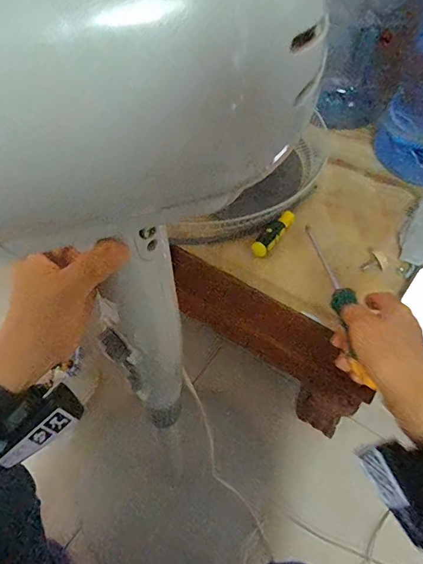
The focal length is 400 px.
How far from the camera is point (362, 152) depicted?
768mm

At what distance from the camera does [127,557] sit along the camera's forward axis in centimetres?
78.7

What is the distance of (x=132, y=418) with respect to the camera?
893 mm

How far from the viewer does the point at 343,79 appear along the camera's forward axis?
78.2 cm

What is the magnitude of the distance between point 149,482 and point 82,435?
17.6cm

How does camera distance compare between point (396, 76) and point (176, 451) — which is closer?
point (396, 76)

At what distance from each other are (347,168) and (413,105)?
0.472 feet

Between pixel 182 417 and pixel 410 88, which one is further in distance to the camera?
pixel 182 417

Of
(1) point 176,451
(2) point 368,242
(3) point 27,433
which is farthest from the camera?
(1) point 176,451

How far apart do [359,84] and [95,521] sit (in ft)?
3.29

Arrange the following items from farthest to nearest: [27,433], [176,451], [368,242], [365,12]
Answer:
[176,451] > [365,12] > [368,242] > [27,433]

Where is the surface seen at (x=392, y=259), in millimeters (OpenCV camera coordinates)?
(267, -33, 609)

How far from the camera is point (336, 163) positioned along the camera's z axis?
73.7 centimetres

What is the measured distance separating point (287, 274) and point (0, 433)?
42.6cm

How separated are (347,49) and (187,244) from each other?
0.48 metres

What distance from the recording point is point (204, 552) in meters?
0.78

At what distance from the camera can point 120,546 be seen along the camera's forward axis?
2.612ft

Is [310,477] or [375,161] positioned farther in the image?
[310,477]

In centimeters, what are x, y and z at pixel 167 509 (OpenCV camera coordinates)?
(-9.2, 47.6, 83.1)

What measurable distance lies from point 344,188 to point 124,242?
562mm

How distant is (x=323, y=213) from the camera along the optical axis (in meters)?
0.67

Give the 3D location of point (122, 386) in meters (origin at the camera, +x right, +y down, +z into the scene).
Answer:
(-0.201, 0.237, 0.897)

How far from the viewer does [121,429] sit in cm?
88.4
